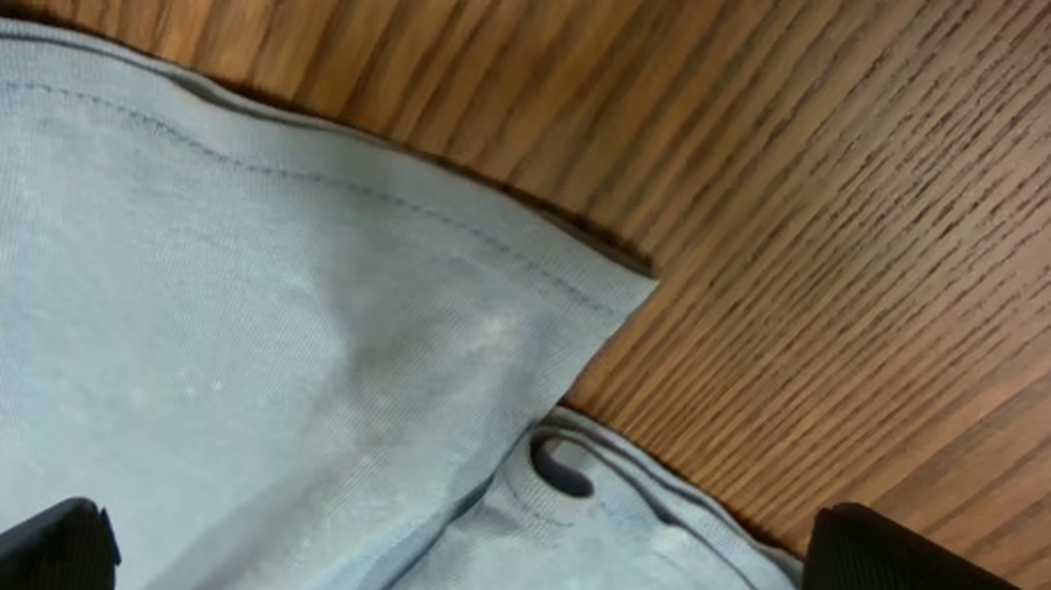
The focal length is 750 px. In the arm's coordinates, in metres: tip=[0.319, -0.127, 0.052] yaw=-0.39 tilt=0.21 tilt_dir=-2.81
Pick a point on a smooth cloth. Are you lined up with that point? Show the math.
Smooth cloth: at (223, 327)
Spot straight below the gripper: (508, 288)
Offset right in the picture ≈ -0.062 m
Offset up in the picture ≈ -0.018 m
Picture right, in the arm's axes = (cos(yaw), sin(yaw)) = (cos(-0.39), sin(-0.39)) = (0.925, -0.380)
Picture up, in the arm's axes = (-sin(yaw), cos(yaw)) = (0.380, 0.925)
Move = offset right × picture right + offset up × picture up = -0.062 × (0.925, -0.380) + (-0.018) × (0.380, 0.925) = (-0.064, 0.007) m
Target = tip + move = (0.319, -0.127) + (-0.064, 0.007) = (0.255, -0.120) m
Length of the move = √((-0.064)² + 0.007²) = 0.064 m
Lined up (within 0.02 m)? 0.064 ≥ 0.02, so no
